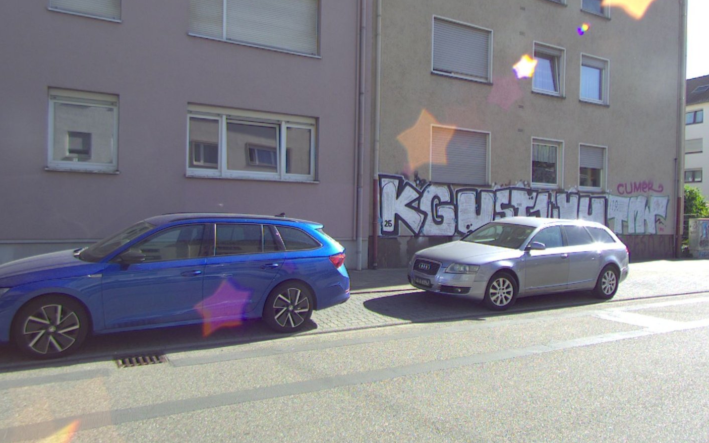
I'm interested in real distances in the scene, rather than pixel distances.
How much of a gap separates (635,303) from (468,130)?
21.4 feet

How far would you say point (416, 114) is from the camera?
12727 mm

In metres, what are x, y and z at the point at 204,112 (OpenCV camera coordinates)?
(-3.15, -2.21, 10.36)

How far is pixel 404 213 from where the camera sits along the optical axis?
41.4 ft

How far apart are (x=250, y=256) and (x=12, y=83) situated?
589cm

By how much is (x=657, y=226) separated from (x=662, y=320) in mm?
12455

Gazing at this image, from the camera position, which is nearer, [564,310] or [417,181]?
[564,310]

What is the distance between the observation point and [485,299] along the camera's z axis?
27.3 ft

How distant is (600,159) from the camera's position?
16436mm

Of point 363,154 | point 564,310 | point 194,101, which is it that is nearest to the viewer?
point 564,310

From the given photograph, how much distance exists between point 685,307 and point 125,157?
1032 cm

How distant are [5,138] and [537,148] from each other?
13.4 m

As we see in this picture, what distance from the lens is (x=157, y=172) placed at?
9.74m

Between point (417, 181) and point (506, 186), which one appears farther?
point (506, 186)

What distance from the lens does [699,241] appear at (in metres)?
18.8

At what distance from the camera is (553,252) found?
29.1 feet

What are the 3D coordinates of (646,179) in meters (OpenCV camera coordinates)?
(10.25, -1.41, 17.53)

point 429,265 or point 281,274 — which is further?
point 429,265

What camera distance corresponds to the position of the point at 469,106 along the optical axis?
13.6 m

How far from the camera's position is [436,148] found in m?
13.2

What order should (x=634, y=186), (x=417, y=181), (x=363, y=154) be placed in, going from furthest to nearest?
(x=634, y=186) → (x=417, y=181) → (x=363, y=154)

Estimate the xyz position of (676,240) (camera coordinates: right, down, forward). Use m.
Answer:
(13.00, 0.74, 20.17)

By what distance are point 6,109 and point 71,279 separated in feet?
16.8
